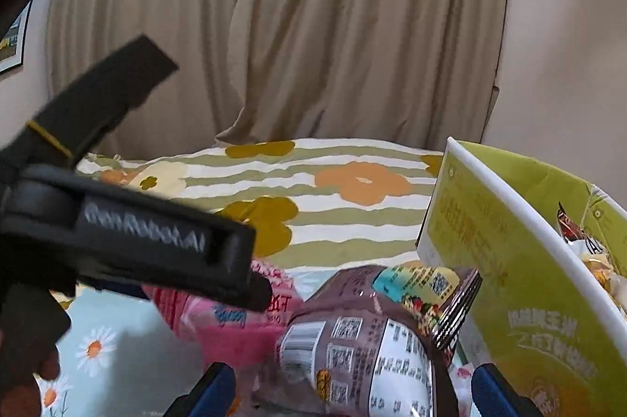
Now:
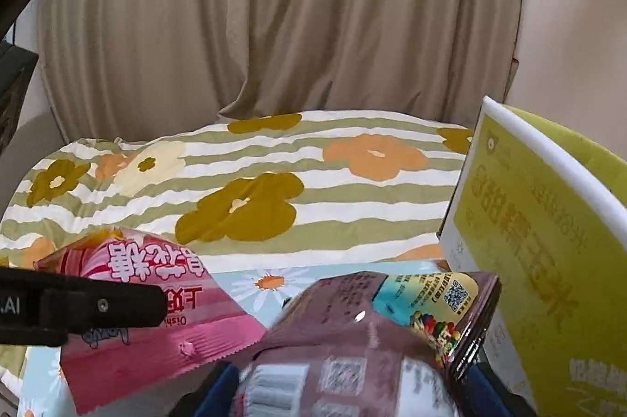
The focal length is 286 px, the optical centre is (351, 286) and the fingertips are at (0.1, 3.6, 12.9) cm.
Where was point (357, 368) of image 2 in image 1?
[357, 323]
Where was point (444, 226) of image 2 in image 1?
[420, 238]
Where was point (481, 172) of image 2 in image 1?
[445, 194]
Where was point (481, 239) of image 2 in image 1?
[446, 243]
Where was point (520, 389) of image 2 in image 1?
[481, 348]
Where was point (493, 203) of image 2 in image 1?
[453, 215]
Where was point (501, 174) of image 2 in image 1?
[460, 196]
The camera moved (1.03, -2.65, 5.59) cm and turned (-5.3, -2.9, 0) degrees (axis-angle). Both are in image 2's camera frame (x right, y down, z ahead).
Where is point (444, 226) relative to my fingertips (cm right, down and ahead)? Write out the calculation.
In image 1: (420, 238)
Lens distortion: too large to triangulate
Depth by eye ≈ 20.5 cm
Right of the camera ≈ 7.0 cm
Down from the camera ≈ -4.6 cm
From the fingertips = (right, down, depth) − fingertips = (7.0, -4.6, 20.5) − (0.1, 3.6, 12.9) = (6.9, -8.2, 7.6) cm
Is that point where the fingertips would close? no
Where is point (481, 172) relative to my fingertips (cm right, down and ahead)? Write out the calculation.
In image 1: (445, 194)
Lens distortion: too large to triangulate
Depth by eye ≈ 14.2 cm
Right of the camera ≈ 7.4 cm
Down from the camera ≈ -6.5 cm
From the fingertips = (right, down, depth) − fingertips = (7.4, -6.5, 14.2) − (0.1, 3.6, 12.9) = (7.3, -10.1, 1.3) cm
Is that point where the fingertips would close? no
